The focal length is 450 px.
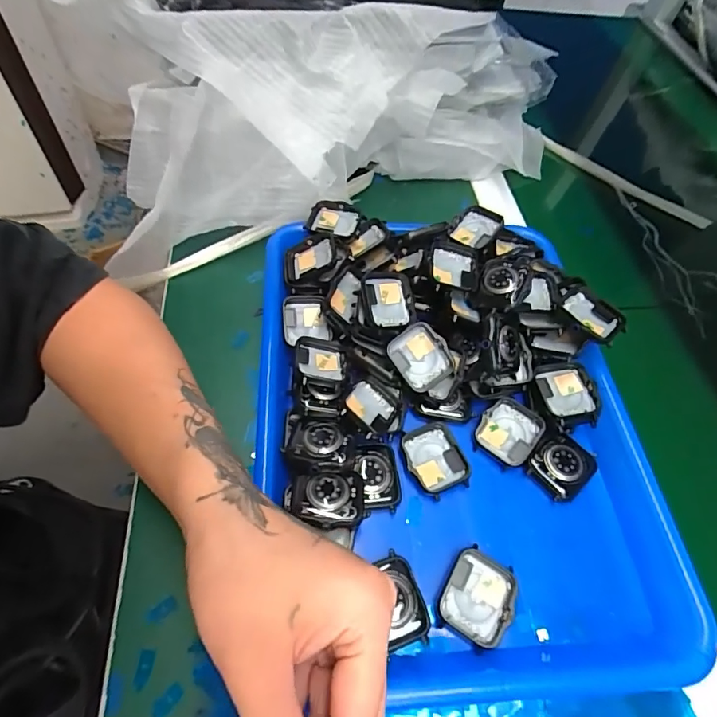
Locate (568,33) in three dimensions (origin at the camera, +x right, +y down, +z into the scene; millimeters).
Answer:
(340, -526, 716)

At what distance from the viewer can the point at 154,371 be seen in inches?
10.22

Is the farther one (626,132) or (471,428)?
(626,132)

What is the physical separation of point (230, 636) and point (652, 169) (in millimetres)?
908

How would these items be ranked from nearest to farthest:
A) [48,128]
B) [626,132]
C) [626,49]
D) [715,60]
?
1. [715,60]
2. [626,49]
3. [626,132]
4. [48,128]

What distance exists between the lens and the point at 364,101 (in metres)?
0.34

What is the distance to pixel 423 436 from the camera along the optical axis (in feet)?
1.04

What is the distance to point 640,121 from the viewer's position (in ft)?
2.74

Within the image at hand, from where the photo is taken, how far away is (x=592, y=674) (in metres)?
0.24

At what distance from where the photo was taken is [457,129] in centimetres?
43.5

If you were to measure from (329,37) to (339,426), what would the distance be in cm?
30.3

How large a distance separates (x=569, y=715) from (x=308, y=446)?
19.7 cm

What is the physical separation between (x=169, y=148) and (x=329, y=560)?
37.8 cm

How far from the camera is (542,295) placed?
347mm

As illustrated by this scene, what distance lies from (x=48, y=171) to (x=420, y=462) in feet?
4.45

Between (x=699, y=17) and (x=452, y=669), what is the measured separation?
2.915 ft

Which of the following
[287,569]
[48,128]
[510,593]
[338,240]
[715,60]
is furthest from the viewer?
[48,128]

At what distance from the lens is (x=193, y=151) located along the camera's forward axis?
394 mm

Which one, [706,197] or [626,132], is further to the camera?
[626,132]

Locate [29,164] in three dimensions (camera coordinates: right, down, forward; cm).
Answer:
(-87.1, -51.5, 115.2)

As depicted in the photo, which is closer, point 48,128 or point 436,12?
point 436,12

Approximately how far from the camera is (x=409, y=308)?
333mm

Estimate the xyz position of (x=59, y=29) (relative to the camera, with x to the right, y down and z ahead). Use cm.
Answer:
(-84.0, -92.5, 120.4)
